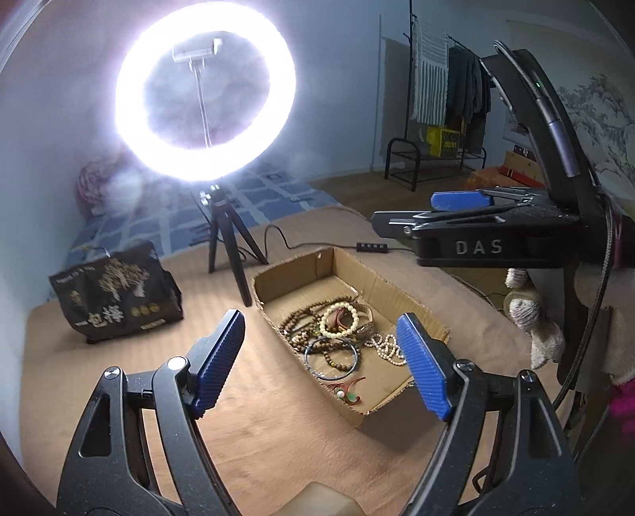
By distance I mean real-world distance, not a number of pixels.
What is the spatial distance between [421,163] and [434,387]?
8.394 ft

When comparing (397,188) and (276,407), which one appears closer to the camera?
(276,407)

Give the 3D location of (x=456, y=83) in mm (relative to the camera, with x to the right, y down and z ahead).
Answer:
(1219, -1476, 1534)

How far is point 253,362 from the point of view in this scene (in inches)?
12.13

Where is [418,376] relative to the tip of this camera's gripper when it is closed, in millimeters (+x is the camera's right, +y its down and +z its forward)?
(37, 12, -55)

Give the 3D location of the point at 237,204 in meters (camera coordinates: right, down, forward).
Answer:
(-0.272, -0.155, 0.780)

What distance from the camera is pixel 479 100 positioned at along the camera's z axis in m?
1.56

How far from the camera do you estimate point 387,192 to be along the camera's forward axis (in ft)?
5.74

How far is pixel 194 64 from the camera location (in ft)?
0.73

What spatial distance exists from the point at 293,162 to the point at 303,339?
1637 millimetres

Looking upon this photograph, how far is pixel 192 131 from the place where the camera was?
11.08 inches

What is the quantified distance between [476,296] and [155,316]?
0.59 m

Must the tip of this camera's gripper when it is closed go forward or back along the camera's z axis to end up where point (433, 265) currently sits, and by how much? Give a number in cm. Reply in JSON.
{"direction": "back", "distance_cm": 3.2}

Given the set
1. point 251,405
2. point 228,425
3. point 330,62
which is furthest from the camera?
point 330,62

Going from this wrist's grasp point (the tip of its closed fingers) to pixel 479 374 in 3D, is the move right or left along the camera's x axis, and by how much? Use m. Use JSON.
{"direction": "right", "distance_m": 0.054}

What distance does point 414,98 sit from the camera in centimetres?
151.1

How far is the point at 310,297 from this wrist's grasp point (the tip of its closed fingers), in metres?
0.28

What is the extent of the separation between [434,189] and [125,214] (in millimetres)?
2097

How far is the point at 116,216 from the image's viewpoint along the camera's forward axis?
0.74 meters

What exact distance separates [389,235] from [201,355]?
126 millimetres

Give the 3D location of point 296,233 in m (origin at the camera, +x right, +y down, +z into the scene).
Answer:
(-0.054, -0.043, 0.597)

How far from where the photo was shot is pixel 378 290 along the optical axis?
14.85 inches

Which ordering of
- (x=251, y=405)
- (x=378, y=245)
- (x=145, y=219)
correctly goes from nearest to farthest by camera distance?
(x=251, y=405), (x=378, y=245), (x=145, y=219)

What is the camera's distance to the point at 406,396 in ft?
0.86

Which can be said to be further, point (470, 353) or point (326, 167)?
point (326, 167)

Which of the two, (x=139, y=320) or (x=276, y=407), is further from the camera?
(x=139, y=320)

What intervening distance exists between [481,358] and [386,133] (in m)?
2.20
